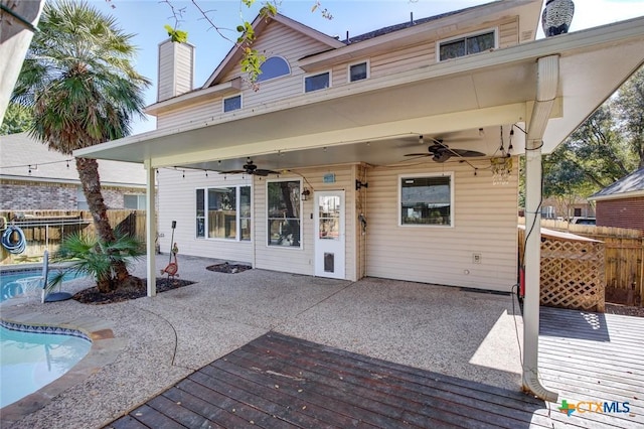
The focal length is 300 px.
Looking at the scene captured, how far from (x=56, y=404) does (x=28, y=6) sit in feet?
9.73

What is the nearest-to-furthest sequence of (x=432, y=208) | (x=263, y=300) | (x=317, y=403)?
(x=317, y=403), (x=263, y=300), (x=432, y=208)

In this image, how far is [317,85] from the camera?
25.7ft

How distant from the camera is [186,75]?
1122cm

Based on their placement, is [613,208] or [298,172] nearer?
[298,172]

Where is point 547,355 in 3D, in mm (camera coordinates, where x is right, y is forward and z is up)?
(2499, 3287, -1564)

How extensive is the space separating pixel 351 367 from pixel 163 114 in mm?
10688

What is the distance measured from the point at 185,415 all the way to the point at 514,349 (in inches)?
138

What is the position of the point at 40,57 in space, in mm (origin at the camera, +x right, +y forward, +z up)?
(-5379, 5684, 2992)

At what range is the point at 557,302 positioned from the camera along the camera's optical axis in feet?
16.9

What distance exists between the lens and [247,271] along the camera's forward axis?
7.85m

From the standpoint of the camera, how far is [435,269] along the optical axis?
21.1 ft

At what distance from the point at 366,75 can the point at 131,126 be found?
5.64 m

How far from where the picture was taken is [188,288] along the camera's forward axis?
6301mm

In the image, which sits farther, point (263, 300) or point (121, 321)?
point (263, 300)

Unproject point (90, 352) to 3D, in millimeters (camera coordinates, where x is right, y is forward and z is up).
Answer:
(-2665, 3414, -1589)

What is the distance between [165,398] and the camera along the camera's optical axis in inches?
103

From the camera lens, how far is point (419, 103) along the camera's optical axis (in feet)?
9.41

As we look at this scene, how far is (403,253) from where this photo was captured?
6.79 metres

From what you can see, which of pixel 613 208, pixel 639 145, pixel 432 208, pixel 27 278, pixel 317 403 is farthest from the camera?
pixel 639 145

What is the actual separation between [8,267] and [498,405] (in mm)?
12183

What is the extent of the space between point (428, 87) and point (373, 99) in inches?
19.9
